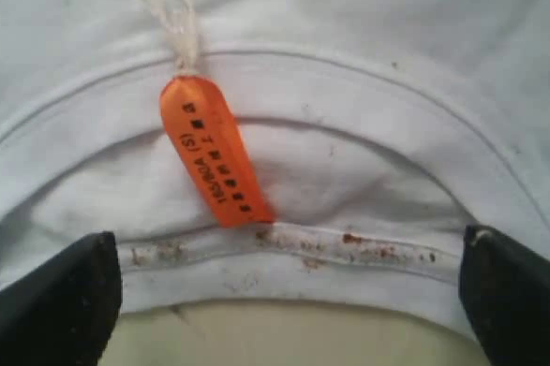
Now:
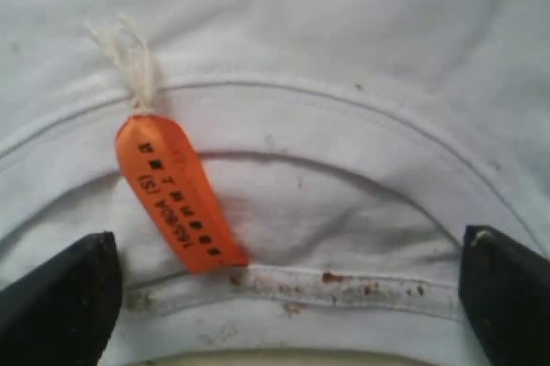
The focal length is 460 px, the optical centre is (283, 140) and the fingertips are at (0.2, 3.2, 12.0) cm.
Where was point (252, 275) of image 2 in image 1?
[277, 231]
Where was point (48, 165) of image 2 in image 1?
[93, 118]
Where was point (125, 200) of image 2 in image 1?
[165, 156]
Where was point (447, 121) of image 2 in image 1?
[475, 104]
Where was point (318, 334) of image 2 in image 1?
[333, 289]
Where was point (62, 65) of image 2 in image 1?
[110, 21]
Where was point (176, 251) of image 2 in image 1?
[210, 205]
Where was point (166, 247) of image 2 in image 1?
[200, 202]
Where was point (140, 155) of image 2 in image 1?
[182, 115]
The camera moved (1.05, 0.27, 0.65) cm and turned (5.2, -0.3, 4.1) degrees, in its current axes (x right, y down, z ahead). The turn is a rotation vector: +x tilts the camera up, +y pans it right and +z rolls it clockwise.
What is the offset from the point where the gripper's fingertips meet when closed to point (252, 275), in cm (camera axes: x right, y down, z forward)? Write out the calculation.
Same point in image 1: (277, 231)
Lens distortion: small
Corrected for the turn = (277, 231) rotated by (-5.2, 0.3, -4.1) degrees = (287, 275)
Disparity in x = 287 − 252 = 35 px
Pixels from centre = 287 − 283 = 4 px
Depth = (focal length × move right − pixels from centre × move ahead) ÷ disparity = (460 × 1.05 − 4 × 0.65) ÷ 35 = (483 − 2.6) ÷ 35 = 480.4 ÷ 35 = 13.7 cm
Right of the camera = (x − centre x) × depth ÷ focal length = (252 − 283) × 13.7 ÷ 460 = -0.9 cm
Down from the camera = (y − centre y) × depth ÷ focal length = (275 − 140) × 13.7 ÷ 460 = 4.0 cm
From the fingertips = (right, down, depth) − fingertips = (-0.9, 4.0, 13.7) − (0.2, 3.2, 12.0) = (-1.1, 0.8, 1.7) cm
Would closing now pinch that exact spot? maybe
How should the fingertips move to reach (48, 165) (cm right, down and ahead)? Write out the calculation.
Same point in image 1: (93, 118)
Lens distortion: small
Corrected for the turn = (93, 118) rotated by (-5.2, 0.3, -4.1) degrees = (96, 173)
Disparity in x = 96 − 48 = 48 px
Pixels from centre = 96 − 283 = -187 px
Depth = (focal length × move right − pixels from centre × move ahead) ÷ disparity = (460 × 1.05 − (-187) × 0.65) ÷ 48 = (483 − (-121.55)) ÷ 48 = 604.55 ÷ 48 = 12.6 cm
Right of the camera = (x − centre x) × depth ÷ focal length = (48 − 283) × 12.6 ÷ 460 = -6.4 cm
Down from the camera = (y − centre y) × depth ÷ focal length = (165 − 140) × 12.6 ÷ 460 = 0.7 cm
From the fingertips = (right, down, depth) − fingertips = (-6.4, 0.7, 12.6) − (0.2, 3.2, 12.0) = (-6.6, -2.5, 0.6) cm
Would closing now pinch that exact spot? no
